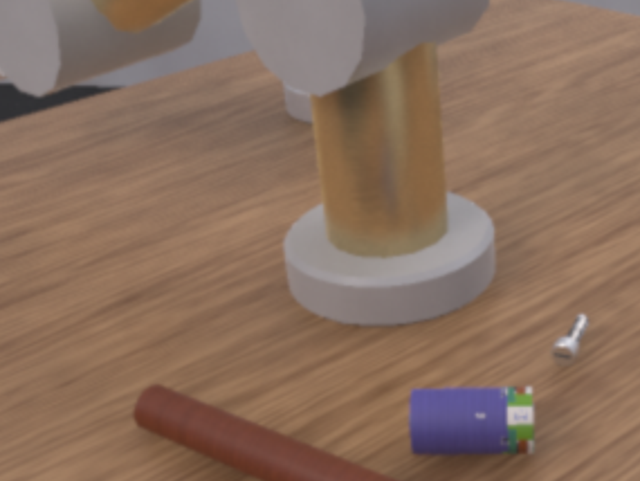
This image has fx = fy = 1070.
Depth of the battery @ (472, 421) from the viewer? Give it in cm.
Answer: 52.5 cm
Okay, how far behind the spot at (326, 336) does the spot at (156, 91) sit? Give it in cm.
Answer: 46.2 cm
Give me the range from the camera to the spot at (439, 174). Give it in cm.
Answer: 66.3 cm
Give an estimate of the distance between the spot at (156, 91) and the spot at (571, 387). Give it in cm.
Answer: 66.4 cm
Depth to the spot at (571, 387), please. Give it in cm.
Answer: 58.3 cm
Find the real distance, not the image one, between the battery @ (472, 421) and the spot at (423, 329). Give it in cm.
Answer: 13.4 cm
